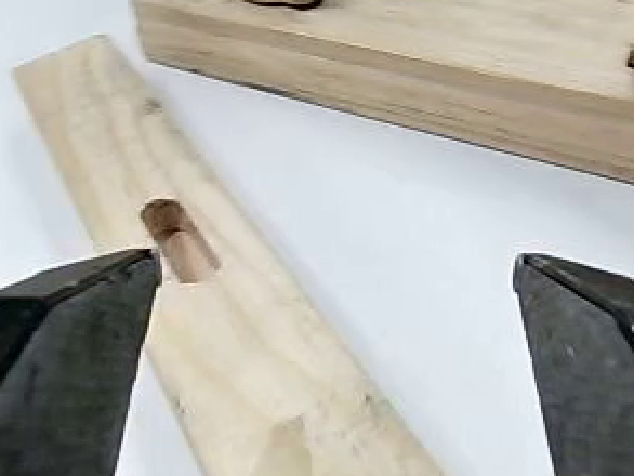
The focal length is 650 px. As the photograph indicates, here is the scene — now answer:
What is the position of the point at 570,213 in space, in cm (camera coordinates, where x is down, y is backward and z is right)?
(-0.7, -18.8, 7.4)

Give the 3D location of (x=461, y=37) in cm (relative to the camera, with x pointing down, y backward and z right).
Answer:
(-6.5, -20.9, 4.7)

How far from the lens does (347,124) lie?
0.229 metres

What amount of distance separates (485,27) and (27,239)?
161mm

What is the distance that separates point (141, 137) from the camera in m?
0.206

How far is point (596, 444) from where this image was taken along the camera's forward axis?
0.236 ft

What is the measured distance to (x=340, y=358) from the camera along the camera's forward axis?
0.460ft

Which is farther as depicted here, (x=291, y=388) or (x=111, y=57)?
(x=111, y=57)

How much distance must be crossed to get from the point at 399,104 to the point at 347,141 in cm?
2.1

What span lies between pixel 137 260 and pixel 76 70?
16.7 cm

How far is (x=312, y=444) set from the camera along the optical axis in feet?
0.415

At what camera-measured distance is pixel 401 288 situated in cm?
17.5

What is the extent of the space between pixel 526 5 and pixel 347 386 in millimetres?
153

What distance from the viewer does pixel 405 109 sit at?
22.0cm

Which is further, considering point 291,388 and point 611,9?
point 611,9

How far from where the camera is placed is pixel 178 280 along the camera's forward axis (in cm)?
16.3

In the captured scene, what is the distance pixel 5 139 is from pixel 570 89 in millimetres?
194

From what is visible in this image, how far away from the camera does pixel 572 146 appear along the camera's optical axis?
0.196 metres

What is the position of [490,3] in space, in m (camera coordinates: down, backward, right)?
(-0.081, -0.223, 0.060)

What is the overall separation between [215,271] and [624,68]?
0.430ft

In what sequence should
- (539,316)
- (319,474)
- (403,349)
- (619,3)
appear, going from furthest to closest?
(619,3)
(403,349)
(319,474)
(539,316)

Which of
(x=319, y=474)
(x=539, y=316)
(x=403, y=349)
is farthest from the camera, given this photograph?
(x=403, y=349)

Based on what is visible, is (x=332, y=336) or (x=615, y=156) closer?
(x=332, y=336)
